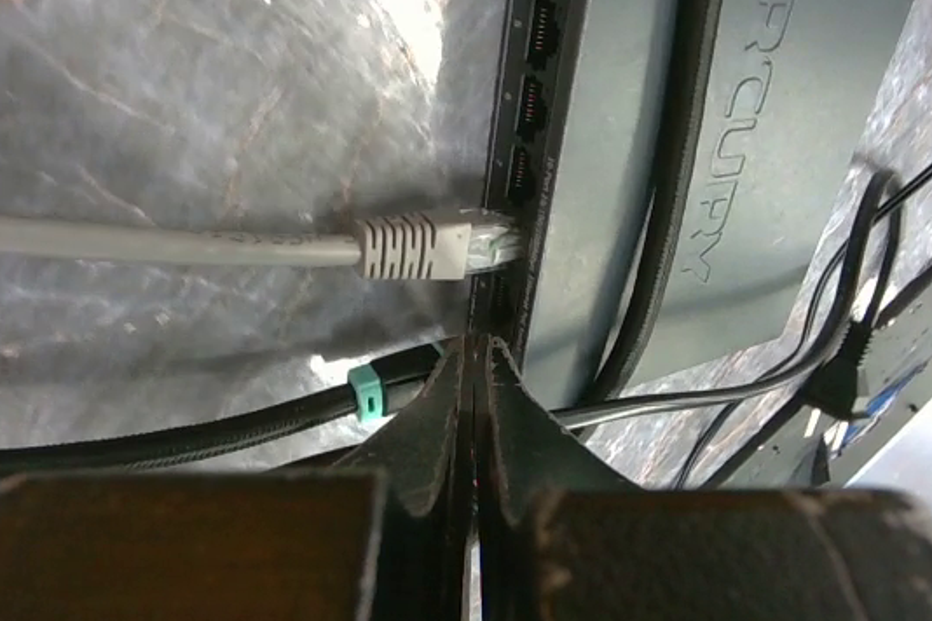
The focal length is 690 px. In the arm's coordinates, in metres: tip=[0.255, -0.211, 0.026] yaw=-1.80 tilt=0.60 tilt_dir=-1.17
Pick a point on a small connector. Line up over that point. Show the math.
Small connector: at (459, 243)
Going straight down, the gripper lands at: (434, 307)
Gap right in the picture: about 0.000 m
Gap up in the picture: about 0.025 m
Picture right, in the arm's axes = (cos(yaw), sin(yaw)) = (cos(-1.80), sin(-1.80)) = (-0.227, -0.974)
Picture up, in the arm's axes = (-sin(yaw), cos(yaw)) = (0.974, -0.227)
Move = gap right * picture right + gap up * picture up = 0.000 * (-0.227, -0.974) + 0.025 * (0.974, -0.227) = (0.024, -0.006) m
Target = tip + move = (0.255, -0.211) + (0.024, -0.006) = (0.279, -0.217) m
Length of the move = sqrt(0.024^2 + (-0.006)^2) = 0.025 m
Lined up before moving (within 0.02 m)? 0.025 >= 0.02, so no
